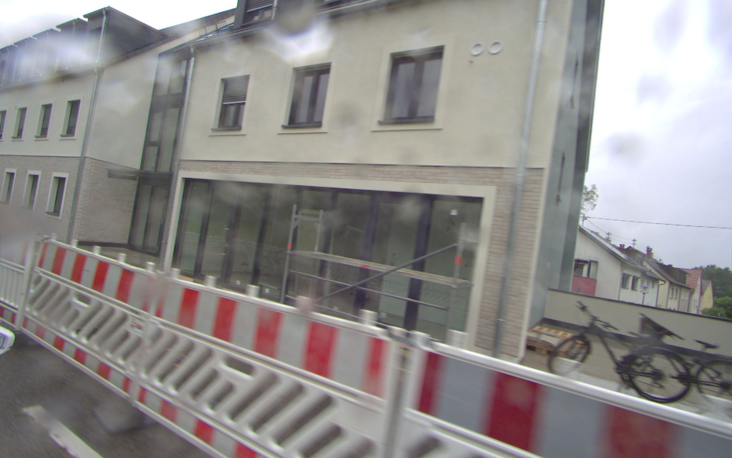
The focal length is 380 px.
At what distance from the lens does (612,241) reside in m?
45.7

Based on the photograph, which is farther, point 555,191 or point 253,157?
point 555,191

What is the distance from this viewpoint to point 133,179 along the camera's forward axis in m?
14.4

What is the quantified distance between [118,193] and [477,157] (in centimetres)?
1363

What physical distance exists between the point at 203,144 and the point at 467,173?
23.5ft

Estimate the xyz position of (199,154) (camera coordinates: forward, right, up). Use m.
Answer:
(9.96, -4.45, 2.17)

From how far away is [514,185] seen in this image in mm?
5792

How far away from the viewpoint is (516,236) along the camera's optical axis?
5.61 meters

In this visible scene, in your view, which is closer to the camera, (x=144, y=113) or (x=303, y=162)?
(x=303, y=162)

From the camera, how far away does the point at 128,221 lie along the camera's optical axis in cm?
1445

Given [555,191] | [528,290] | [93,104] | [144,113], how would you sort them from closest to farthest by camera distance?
[528,290]
[555,191]
[93,104]
[144,113]

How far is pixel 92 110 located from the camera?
13280 mm

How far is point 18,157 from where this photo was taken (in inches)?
653

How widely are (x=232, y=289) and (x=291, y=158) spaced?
3299 millimetres

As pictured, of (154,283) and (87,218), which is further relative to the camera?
(87,218)

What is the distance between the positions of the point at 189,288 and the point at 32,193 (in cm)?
1174

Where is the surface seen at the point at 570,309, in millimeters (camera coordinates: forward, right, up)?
(11425, 6170, -2053)

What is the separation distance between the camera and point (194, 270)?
380 inches

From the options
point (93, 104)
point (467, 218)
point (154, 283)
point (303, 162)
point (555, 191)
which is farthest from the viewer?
point (93, 104)

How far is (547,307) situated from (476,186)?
744 cm

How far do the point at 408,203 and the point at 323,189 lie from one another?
1963 millimetres

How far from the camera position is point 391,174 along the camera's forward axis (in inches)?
271

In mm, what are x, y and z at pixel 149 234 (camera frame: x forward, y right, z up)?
(15098, -8756, 175)
